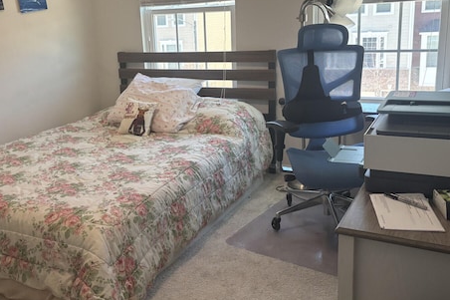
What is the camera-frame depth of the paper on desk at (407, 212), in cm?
138.1
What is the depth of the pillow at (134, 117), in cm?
354.7
